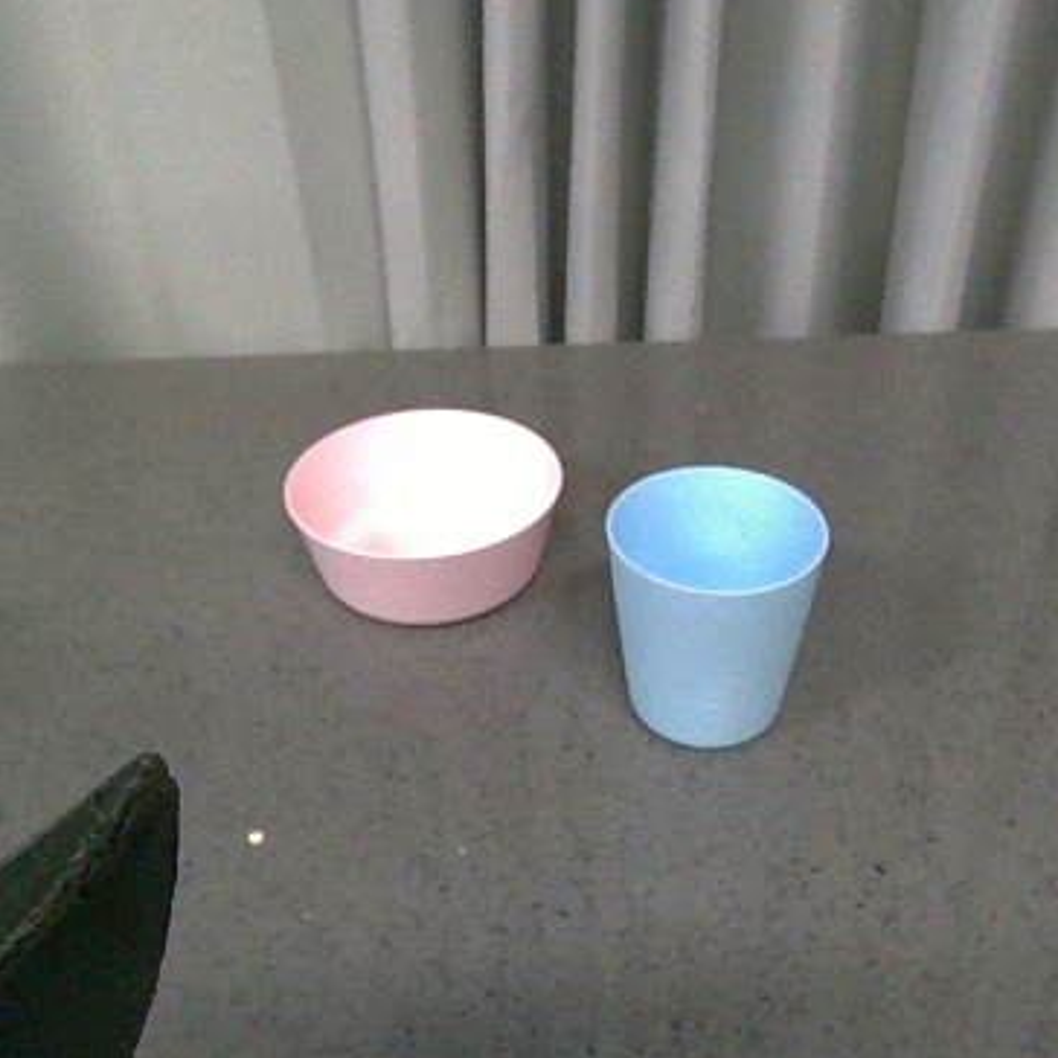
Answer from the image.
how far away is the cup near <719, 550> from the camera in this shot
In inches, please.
Approx. 17.7 in
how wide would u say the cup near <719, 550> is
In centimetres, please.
Approx. 6.8 cm
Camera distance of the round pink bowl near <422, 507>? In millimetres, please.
Approx. 561 mm
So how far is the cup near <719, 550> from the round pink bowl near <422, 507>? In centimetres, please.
Approx. 17.1 cm
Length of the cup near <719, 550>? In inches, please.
Approx. 4.1 in
